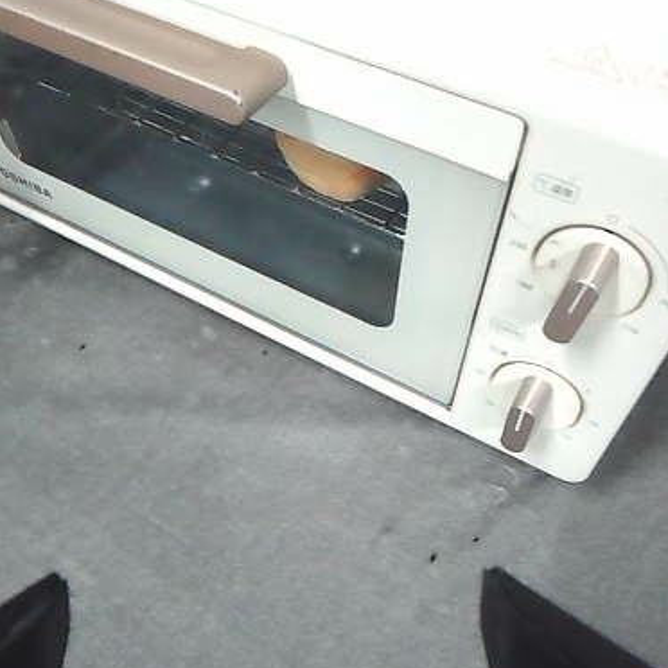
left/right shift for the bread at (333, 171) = 2.5 cm to the right
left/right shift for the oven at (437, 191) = 5.5 cm to the right
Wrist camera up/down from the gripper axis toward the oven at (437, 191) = Up
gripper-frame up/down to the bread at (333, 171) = 4.1 cm up
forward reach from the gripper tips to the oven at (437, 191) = 17.6 cm
